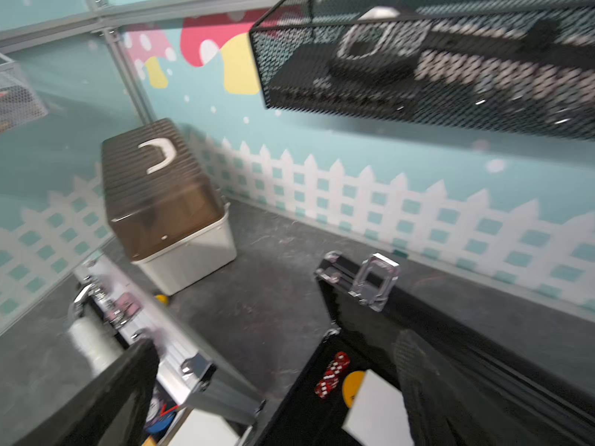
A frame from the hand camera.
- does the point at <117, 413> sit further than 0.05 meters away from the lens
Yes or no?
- Yes
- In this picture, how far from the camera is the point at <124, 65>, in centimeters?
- It's roughly 58.2 centimeters from the lens.
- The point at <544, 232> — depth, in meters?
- Roughly 0.417 meters.
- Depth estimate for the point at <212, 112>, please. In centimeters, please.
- That's 57.4 centimeters.
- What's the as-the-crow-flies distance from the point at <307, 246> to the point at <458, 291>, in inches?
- Just about 11.3 inches.
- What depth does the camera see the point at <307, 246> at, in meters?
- Around 0.567 meters.
